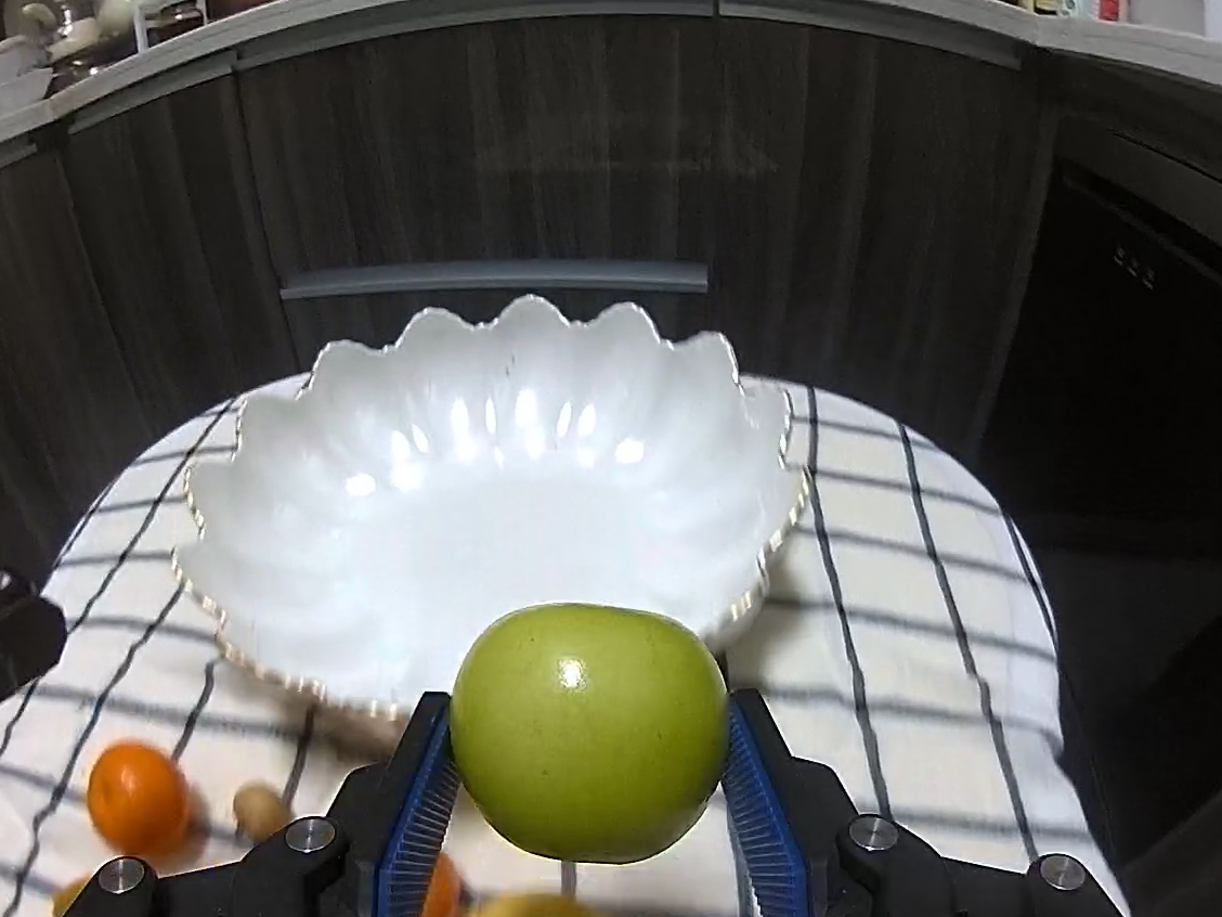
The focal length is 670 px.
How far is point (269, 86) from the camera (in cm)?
63.3
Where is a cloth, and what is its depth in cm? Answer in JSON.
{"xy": [900, 647], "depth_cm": 27.7}
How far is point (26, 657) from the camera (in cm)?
11.2
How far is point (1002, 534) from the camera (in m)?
0.328
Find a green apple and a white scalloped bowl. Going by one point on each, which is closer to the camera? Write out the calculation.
Green apple: pixel (587, 715), depth ≈ 9.6 cm
White scalloped bowl: pixel (460, 476), depth ≈ 37.7 cm
Compare the depths: 9.6 < 37.7
Closer to the camera: green apple
